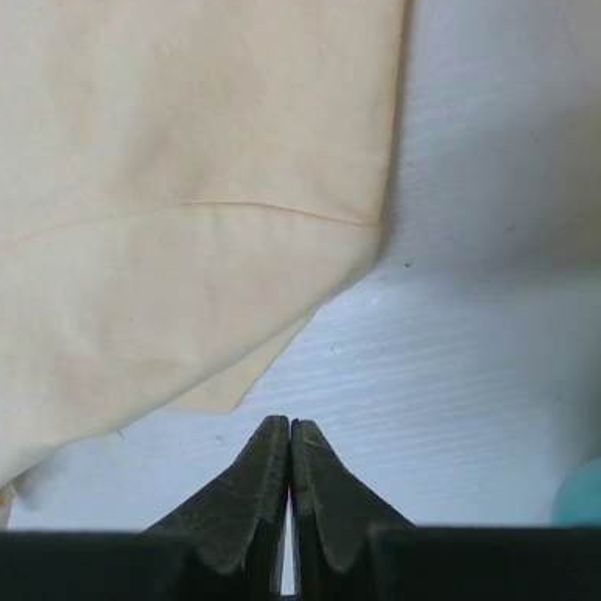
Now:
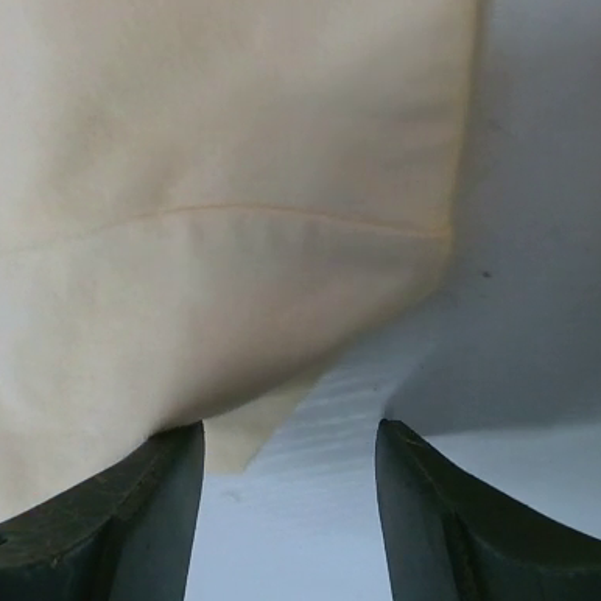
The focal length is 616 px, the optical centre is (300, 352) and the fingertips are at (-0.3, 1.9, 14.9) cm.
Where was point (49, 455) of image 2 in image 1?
[91, 372]
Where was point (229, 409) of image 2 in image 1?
[229, 361]
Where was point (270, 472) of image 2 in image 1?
[247, 419]
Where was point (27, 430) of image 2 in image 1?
[76, 353]
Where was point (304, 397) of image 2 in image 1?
[281, 353]
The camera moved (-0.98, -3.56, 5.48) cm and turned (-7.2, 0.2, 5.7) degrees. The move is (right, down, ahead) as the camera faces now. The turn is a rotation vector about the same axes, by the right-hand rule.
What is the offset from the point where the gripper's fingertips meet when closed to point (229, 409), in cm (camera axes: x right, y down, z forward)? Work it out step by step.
In image 1: (229, 361)
Lens distortion: small
Without the rotation = (229, 361) rotated by (7.2, -0.2, -5.7) degrees = (224, 291)
Parallax in y = 291 - 409 = -118 px
Pixels from centre = 291 - 352 = -61 px
Depth = (focal length * move down - pixels from centre * move ahead) / parallax = (616 * (-3.56) - (-61) * 5.48) / (-118) = (-2192.96 - (-334.28)) / (-118) = -1858.68 / (-118) = 15.8 cm
Right of the camera = (x - centre x) * depth / focal length = (229 - 300) * 15.8 / 616 = -1.8 cm
Down from the camera = (y - centre y) * depth / focal length = (409 - 352) * 15.8 / 616 = 1.5 cm
From the fingertips = (right, down, depth) - fingertips = (-1.8, 1.5, 15.8) - (-0.3, 1.9, 14.9) = (-1.5, -0.4, 0.9) cm
If I closed now, would that point be between the fingertips? maybe
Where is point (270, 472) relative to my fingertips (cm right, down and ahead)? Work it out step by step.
In image 1: (247, 419)
Lens distortion: small
Without the rotation = (247, 419) rotated by (7.2, -0.2, -5.7) degrees = (248, 346)
Parallax in y = 346 - 472 = -126 px
Pixels from centre = 346 - 352 = -6 px
Depth = (focal length * move down - pixels from centre * move ahead) / parallax = (616 * (-3.56) - (-6) * 5.48) / (-126) = (-2192.96 - (-32.88)) / (-126) = -2160.08 / (-126) = 17.1 cm
Right of the camera = (x - centre x) * depth / focal length = (270 - 300) * 17.1 / 616 = -0.8 cm
Down from the camera = (y - centre y) * depth / focal length = (472 - 352) * 17.1 / 616 = 3.3 cm
From the fingertips = (right, down, depth) - fingertips = (-0.8, 3.3, 17.1) - (-0.3, 1.9, 14.9) = (-0.5, 1.4, 2.2) cm
If I closed now, would that point be between the fingertips? no
